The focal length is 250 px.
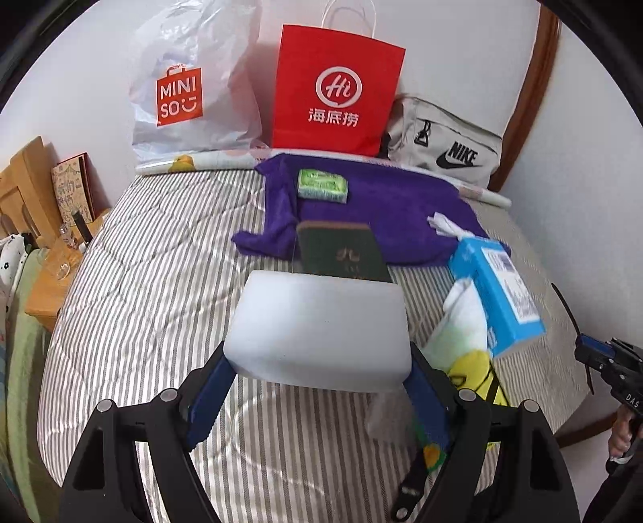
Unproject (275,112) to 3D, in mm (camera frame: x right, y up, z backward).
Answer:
(-78, 314, -381)

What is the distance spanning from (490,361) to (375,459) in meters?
0.139

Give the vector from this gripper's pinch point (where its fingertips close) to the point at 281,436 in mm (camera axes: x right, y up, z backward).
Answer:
(-29, -92, -39)

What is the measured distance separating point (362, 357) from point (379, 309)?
0.026 meters

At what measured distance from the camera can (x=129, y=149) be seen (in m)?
0.439

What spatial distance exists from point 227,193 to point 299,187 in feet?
0.373

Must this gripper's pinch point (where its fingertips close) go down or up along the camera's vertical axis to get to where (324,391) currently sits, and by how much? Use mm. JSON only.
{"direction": "down", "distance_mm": 62}

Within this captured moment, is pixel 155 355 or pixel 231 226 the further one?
pixel 231 226

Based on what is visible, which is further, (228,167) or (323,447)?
(228,167)

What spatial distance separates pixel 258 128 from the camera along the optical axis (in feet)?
1.323

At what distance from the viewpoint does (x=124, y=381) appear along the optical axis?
6.41 inches

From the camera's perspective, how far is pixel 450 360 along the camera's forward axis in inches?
8.10

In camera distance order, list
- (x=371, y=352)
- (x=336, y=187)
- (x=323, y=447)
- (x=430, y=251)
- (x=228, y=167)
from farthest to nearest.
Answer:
(x=228, y=167)
(x=336, y=187)
(x=430, y=251)
(x=323, y=447)
(x=371, y=352)

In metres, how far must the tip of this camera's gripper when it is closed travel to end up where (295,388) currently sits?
0.090

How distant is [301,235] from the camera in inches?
8.85

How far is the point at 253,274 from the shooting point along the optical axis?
0.122 metres

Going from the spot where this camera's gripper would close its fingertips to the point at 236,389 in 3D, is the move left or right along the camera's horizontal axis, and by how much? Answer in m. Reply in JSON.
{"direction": "left", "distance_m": 0.069}

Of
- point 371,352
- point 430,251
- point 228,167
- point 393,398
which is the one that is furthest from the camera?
point 228,167

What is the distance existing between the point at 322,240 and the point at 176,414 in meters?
0.185

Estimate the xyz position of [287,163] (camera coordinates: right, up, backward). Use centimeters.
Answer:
(-4.7, 18.3, -35.9)

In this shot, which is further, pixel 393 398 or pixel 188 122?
pixel 188 122

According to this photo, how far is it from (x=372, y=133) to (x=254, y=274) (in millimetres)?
451

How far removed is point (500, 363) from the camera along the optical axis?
23.8 cm

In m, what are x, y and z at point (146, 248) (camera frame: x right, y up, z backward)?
(-0.219, 0.040, -0.260)

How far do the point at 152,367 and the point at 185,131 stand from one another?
0.359 metres

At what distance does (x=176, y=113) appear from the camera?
0.927 ft

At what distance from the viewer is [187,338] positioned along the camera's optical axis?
0.672 ft
